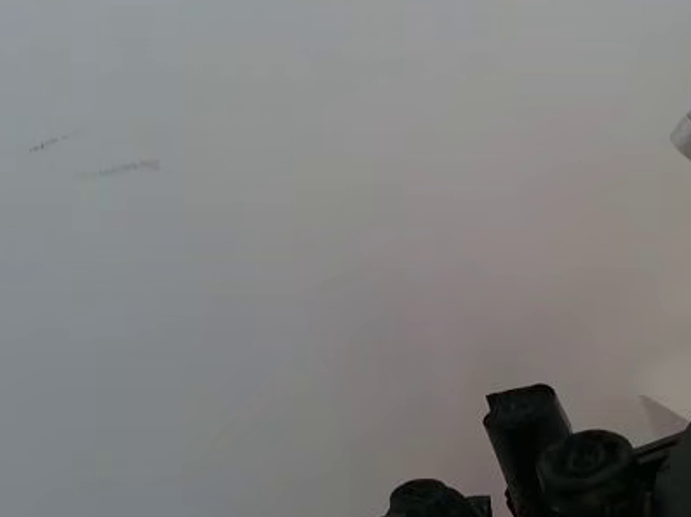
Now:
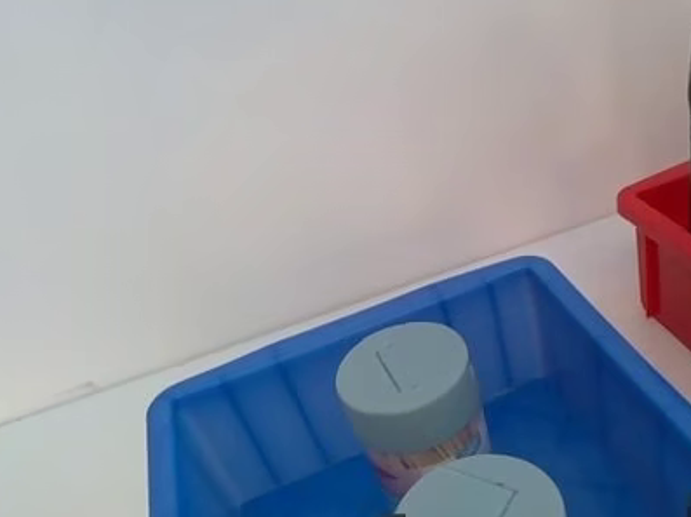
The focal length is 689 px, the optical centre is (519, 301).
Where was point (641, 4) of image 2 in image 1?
[415, 427]
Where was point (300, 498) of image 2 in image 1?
out of view
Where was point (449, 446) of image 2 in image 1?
out of view
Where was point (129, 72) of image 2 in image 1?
out of view
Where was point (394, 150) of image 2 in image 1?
out of view
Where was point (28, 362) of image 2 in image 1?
out of view
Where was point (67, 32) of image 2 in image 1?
out of view
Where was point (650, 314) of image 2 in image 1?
out of view
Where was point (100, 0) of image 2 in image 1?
out of view
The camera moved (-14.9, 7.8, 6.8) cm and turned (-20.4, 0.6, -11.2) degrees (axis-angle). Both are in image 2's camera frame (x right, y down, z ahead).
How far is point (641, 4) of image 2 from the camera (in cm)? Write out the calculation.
Match in image 1: (415, 427)
Lens distortion: small
With the camera's turn undone = (415, 427) rotated by (20.4, -0.6, 11.2) degrees = (409, 157)
Disparity in x = 409 - 641 = -232 px
Pixels from centre = 409 - 519 = -110 px
Depth = (focal length * move right - pixels from centre * move ahead) / disparity = (689 * (-14.9) - (-110) * 6.8) / (-232) = (-10266.1 - (-748)) / (-232) = -9518.1 / (-232) = 41.0 cm
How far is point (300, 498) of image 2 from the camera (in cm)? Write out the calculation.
Match in image 1: out of view, so can't triangulate
Depth by eye ~ 30.2 cm
